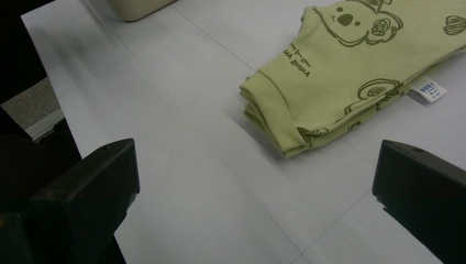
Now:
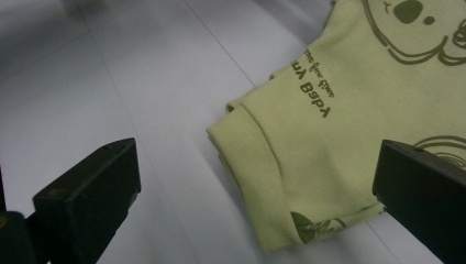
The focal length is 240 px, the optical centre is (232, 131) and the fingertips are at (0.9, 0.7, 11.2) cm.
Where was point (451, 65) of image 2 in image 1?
[372, 44]
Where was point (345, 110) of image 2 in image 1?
[318, 72]
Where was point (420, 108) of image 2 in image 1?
[360, 68]
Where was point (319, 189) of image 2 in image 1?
[310, 115]
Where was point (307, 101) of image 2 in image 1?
[295, 69]
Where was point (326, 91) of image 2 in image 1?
[306, 64]
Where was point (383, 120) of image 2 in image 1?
[340, 76]
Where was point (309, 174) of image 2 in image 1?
[303, 107]
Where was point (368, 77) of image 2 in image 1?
[329, 55]
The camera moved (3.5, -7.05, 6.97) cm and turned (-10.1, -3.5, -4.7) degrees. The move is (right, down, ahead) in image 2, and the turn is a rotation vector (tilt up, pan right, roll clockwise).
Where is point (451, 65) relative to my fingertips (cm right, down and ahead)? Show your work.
Same point in image 1: (372, 44)
Lens distortion: small
With the camera's turn undone = (372, 44) rotated by (10.1, 3.5, 4.7) degrees = (415, 2)
Shift in y = 2 - 65 = -63 px
Pixels from centre = 2 - 131 = -129 px
Depth = (focal length * move down - pixels from centre * move ahead) / shift = (240 * (-7.05) - (-129) * 6.97) / (-63) = (-1692 - (-899.13)) / (-63) = -792.87 / (-63) = 12.6 cm
Right of the camera = (x - centre x) * depth / focal length = (451 - 232) * 12.6 / 240 = 11.5 cm
Down from the camera = (y - centre y) * depth / focal length = (65 - 131) * 12.6 / 240 = -3.5 cm
From the fingertips = (right, down, depth) - fingertips = (11.5, -3.5, 12.6) - (0.9, 0.7, 11.2) = (10.6, -4.2, 1.4) cm
Would the fingertips close on that exact spot? no
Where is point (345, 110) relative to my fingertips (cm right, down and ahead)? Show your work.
Same point in image 1: (318, 72)
Lens distortion: small
With the camera's turn undone = (318, 72) rotated by (10.1, 3.5, 4.7) degrees = (348, 31)
Shift in y = 31 - 110 = -79 px
Pixels from centre = 31 - 131 = -100 px
Depth = (focal length * move down - pixels from centre * move ahead) / shift = (240 * (-7.05) - (-100) * 6.97) / (-79) = (-1692 - (-697)) / (-79) = -995 / (-79) = 12.6 cm
Right of the camera = (x - centre x) * depth / focal length = (345 - 232) * 12.6 / 240 = 5.9 cm
Down from the camera = (y - centre y) * depth / focal length = (110 - 131) * 12.6 / 240 = -1.1 cm
From the fingertips = (right, down, depth) - fingertips = (5.9, -1.1, 12.6) - (0.9, 0.7, 11.2) = (5.0, -1.8, 1.4) cm
Would the fingertips close on that exact spot? no
